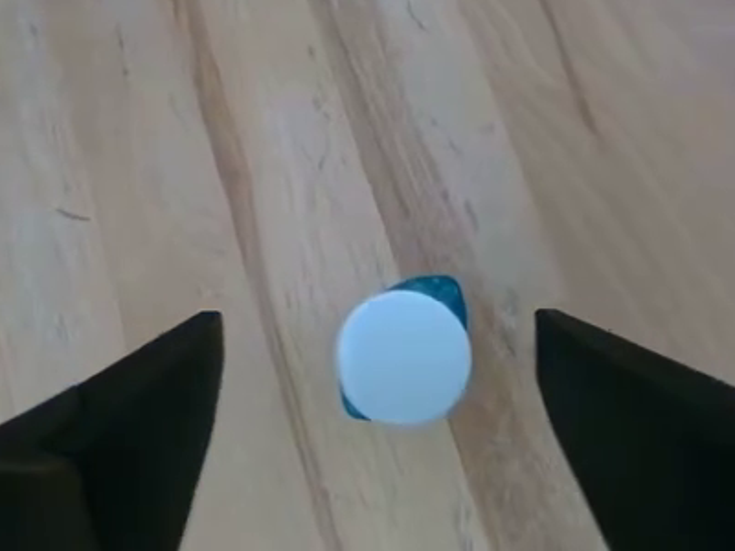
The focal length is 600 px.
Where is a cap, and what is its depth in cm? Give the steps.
Location: (403, 355)
Opposite edges: (337, 350), (471, 350)
Size in the image = 471 - 337 = 134 px
Actual size ≈ 2.3 cm
Distance from the camera = focal length * actual size / size in the image = 600 * 2.3 / 134 = 10.3 cm
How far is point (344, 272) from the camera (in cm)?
19.2
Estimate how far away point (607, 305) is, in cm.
17.8
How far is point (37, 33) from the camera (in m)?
0.22
